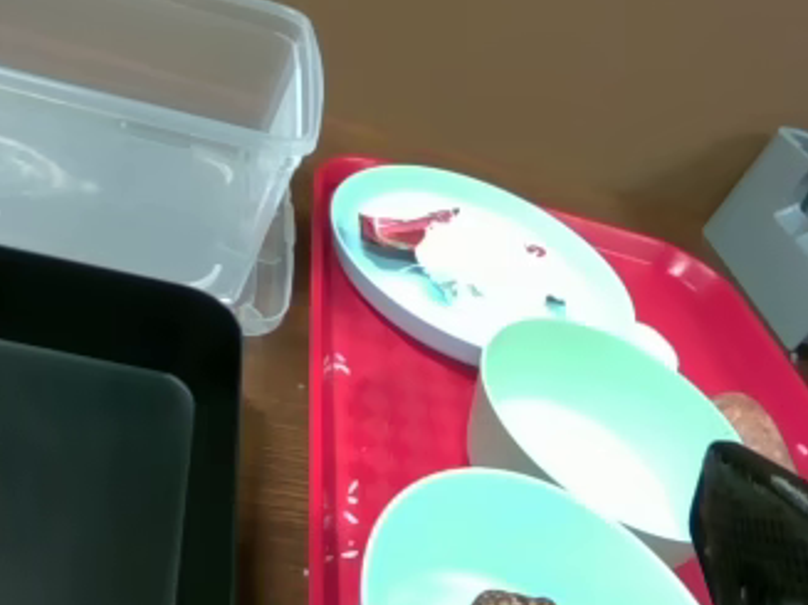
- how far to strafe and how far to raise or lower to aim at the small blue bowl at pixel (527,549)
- right 7.7 cm; down 16.2 cm
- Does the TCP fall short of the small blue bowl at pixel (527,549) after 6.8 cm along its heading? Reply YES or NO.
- YES
